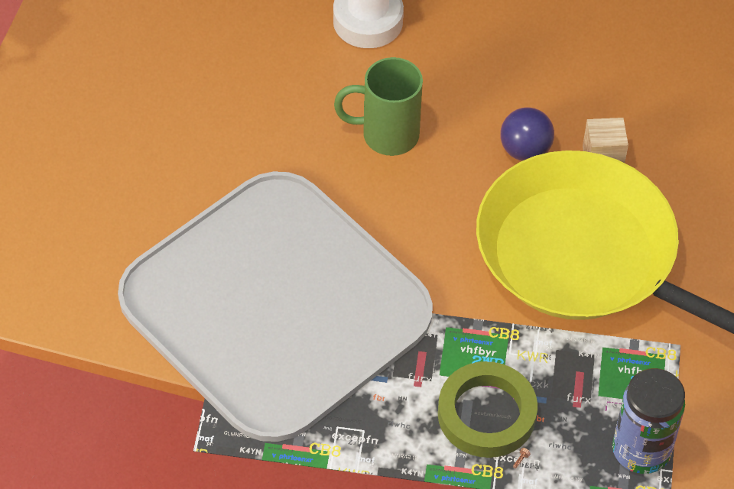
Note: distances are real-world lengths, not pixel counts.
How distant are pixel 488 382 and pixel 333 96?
46.1 cm

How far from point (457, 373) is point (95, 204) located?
0.502m

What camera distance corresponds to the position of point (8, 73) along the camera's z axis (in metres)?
2.629

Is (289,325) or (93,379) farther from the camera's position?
(93,379)

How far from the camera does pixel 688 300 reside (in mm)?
2389

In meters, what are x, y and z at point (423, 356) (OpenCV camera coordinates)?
(0.065, 0.130, 2.398)

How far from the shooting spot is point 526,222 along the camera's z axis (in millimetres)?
2505

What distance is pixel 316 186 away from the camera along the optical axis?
8.268 ft

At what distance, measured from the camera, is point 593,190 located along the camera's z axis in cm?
253.3

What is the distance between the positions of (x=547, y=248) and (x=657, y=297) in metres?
0.144

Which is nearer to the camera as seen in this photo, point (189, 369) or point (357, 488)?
point (189, 369)

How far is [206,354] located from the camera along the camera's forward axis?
2.391m

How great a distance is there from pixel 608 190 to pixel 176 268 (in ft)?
1.758

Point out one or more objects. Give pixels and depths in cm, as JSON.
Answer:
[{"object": "tray", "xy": [274, 305], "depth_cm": 243.2}, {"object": "block", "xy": [606, 137], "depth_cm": 251.6}]

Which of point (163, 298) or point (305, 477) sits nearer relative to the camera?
point (163, 298)

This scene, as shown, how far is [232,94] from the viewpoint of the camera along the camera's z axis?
102.97 inches

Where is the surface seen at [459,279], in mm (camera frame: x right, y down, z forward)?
(111, 41, 2462)

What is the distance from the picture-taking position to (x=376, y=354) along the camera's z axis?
7.860 feet
